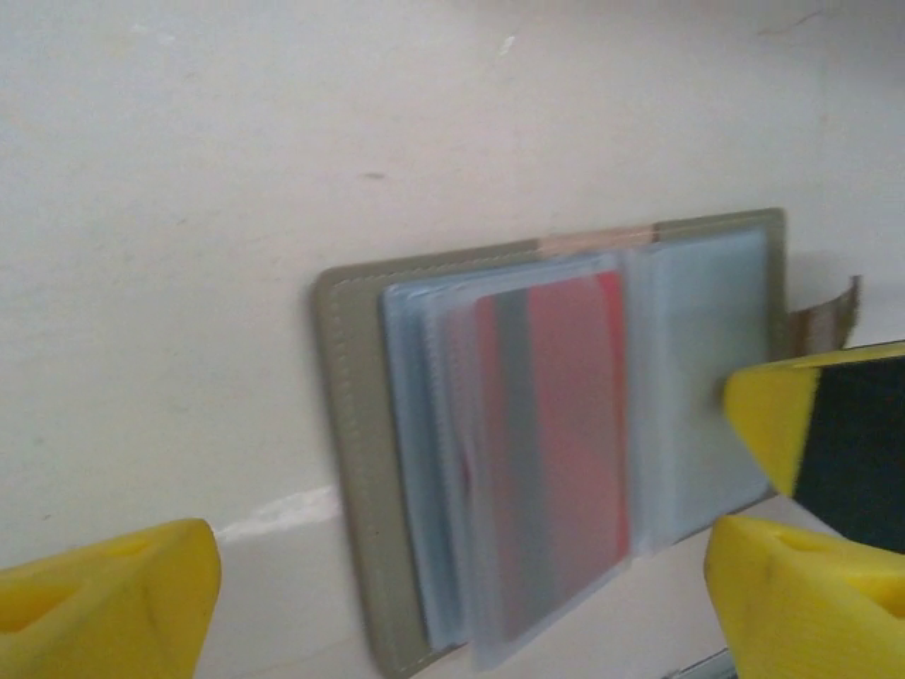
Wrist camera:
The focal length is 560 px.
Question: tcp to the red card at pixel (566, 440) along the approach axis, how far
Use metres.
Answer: 0.058 m.

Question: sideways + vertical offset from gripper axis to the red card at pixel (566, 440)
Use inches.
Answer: Right 1.2 in; down 0.8 in.

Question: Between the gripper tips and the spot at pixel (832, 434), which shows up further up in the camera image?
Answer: The spot at pixel (832, 434).

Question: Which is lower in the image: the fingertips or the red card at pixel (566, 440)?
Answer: The fingertips.

